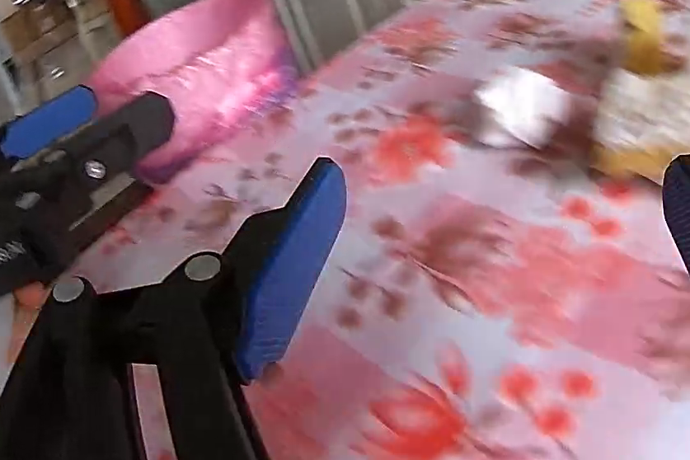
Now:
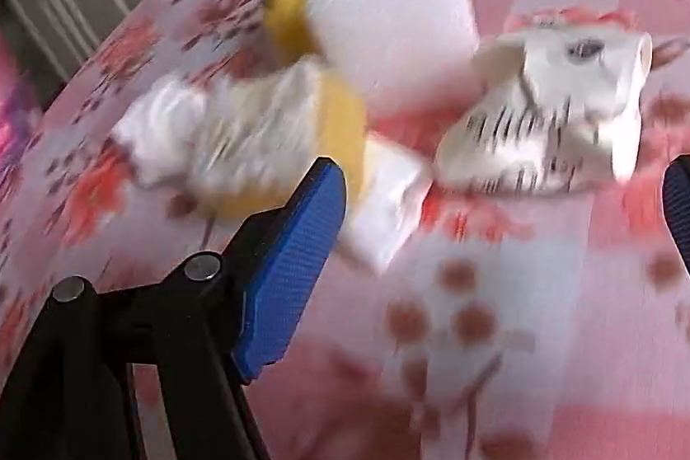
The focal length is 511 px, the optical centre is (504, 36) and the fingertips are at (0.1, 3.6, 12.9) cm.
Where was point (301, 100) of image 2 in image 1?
out of view
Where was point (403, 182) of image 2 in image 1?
out of view
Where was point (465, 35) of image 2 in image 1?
out of view
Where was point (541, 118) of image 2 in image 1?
out of view
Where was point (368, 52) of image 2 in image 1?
out of view
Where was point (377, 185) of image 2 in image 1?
out of view
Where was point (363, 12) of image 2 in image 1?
out of view
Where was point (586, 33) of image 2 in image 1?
out of view
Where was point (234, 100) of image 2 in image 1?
[635, 89]
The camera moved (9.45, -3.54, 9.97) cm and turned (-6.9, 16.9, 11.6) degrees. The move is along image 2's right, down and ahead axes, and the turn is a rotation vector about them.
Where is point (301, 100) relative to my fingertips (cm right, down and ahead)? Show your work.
Match in image 1: out of view, so can't triangulate
Estimated depth ≈ 16.4 cm
Right of the camera ≈ -7.0 cm
Down from the camera ≈ 2.2 cm
From the fingertips = (right, down, depth) - fingertips = (-7.0, 2.2, 16.4) - (0.1, 3.6, 12.9) = (-7.1, -1.4, 3.5) cm
Is that point where the fingertips would close? no
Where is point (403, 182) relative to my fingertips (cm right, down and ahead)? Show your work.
Match in image 1: out of view, so can't triangulate
Estimated depth ≈ 17.4 cm
Right of the camera ≈ -3.6 cm
Down from the camera ≈ 5.2 cm
From the fingertips = (right, down, depth) - fingertips = (-3.6, 5.2, 17.4) - (0.1, 3.6, 12.9) = (-3.7, 1.6, 4.5) cm
Is that point where the fingertips would close? no
